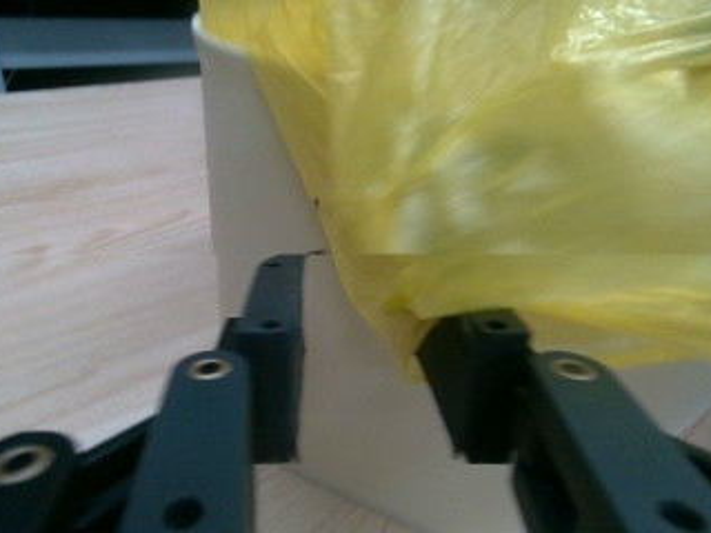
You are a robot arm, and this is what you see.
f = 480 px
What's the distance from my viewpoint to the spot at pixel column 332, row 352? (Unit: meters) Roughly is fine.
Its depth is about 0.13 meters.
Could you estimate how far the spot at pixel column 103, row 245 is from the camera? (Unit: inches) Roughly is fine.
10 inches or so.
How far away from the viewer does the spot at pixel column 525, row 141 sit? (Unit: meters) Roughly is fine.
Looks like 0.08 meters.
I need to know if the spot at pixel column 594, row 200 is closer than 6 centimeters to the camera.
Nope.
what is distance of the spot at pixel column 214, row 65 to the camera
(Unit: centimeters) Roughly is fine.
11 centimeters or so.
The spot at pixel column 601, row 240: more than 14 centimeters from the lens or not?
Nope.
